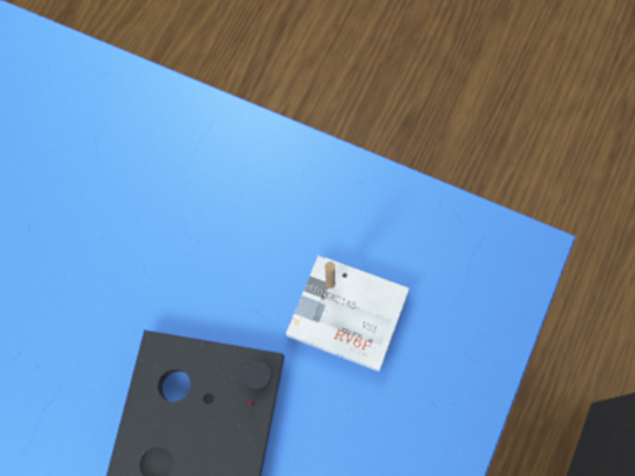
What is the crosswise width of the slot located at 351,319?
3 centimetres
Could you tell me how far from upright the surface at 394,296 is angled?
90 deg
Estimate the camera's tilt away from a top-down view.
20 deg
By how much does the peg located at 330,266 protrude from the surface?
6 centimetres
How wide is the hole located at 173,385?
3 centimetres
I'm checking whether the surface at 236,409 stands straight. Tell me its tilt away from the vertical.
90 deg
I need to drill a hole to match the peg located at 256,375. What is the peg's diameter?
3 centimetres
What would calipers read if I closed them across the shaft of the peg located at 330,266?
1 centimetre
